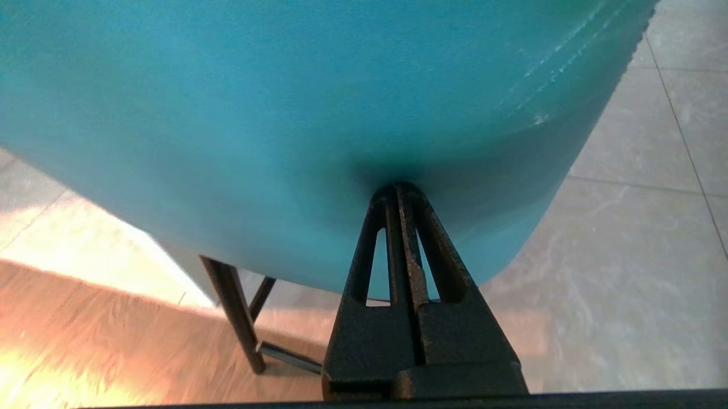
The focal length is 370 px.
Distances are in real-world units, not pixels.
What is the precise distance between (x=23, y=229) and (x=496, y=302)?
1.363 meters

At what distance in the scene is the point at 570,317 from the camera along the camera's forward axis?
783 millimetres

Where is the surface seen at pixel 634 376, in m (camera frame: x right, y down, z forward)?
(0.511, 0.329, 0.701)

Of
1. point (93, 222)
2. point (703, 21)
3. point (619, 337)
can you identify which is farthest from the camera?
point (703, 21)

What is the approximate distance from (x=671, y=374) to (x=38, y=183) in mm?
1808

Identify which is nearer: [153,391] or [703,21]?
[153,391]

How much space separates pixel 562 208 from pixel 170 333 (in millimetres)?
1018

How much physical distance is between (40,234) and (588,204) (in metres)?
1.560

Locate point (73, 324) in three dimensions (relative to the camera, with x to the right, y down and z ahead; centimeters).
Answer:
(-71.3, 28.9, 87.7)

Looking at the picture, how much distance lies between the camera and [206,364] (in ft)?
2.584

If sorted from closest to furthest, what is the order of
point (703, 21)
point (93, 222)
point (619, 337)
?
point (619, 337) → point (93, 222) → point (703, 21)

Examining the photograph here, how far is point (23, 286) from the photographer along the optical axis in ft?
3.150

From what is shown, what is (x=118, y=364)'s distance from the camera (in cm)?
80.5

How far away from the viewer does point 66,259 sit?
3.295 feet

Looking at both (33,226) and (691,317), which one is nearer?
(691,317)

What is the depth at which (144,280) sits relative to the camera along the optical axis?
93.7cm

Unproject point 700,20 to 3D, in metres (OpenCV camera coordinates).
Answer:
(1.341, -0.747, 1.481)

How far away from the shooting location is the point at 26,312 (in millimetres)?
912

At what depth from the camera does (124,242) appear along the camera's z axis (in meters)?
1.013

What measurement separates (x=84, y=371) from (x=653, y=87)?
1.837m

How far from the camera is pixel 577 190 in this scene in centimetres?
100.1

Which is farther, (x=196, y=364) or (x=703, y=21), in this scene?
(x=703, y=21)

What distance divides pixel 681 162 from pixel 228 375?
129.4 cm
